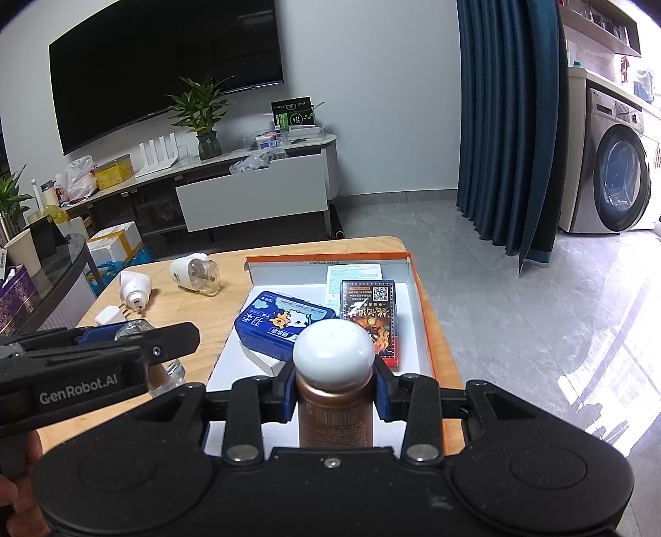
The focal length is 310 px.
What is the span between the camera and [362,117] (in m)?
1.42

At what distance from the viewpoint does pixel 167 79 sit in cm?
110.4

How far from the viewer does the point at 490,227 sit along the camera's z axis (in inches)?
50.63

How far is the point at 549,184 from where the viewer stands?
2.869ft

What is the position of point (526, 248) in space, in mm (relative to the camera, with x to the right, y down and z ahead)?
(743, -150, 1009)

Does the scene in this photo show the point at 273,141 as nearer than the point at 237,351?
No

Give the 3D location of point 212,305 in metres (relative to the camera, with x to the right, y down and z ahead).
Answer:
(-0.176, 0.027, 0.429)

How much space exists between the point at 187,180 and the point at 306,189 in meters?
0.54

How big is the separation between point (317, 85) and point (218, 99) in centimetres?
50.0

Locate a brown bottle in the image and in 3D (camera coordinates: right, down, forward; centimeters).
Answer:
[335,417], at (0.1, 4.6, 10.2)

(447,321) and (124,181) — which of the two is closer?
(447,321)

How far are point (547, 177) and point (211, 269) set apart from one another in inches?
41.51

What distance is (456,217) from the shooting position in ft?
5.06

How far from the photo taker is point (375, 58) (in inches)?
48.14

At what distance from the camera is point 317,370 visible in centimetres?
9.7

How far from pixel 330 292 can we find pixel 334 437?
0.897ft

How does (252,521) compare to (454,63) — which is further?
(454,63)

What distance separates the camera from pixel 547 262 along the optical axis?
112.8 cm
